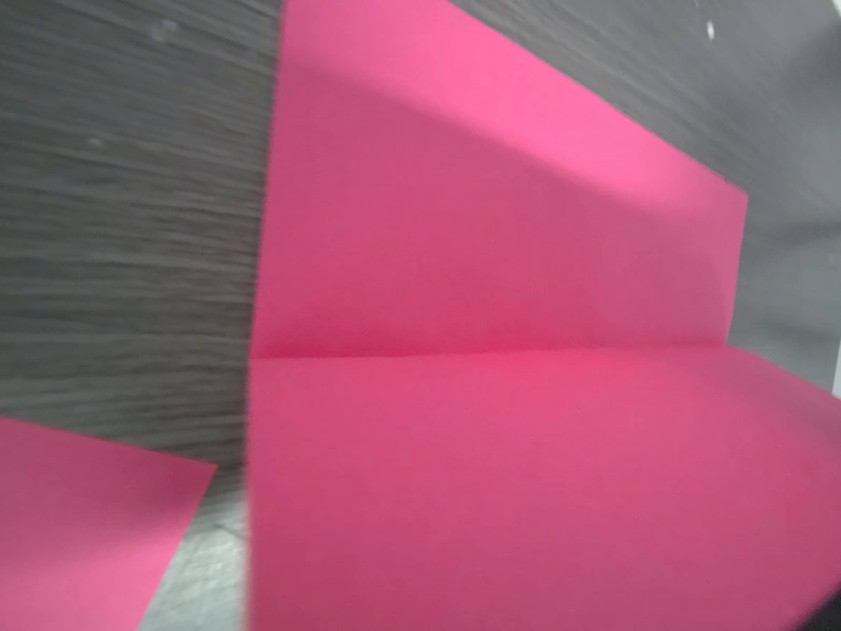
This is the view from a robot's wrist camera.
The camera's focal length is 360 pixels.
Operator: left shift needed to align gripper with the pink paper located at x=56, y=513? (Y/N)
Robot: Y
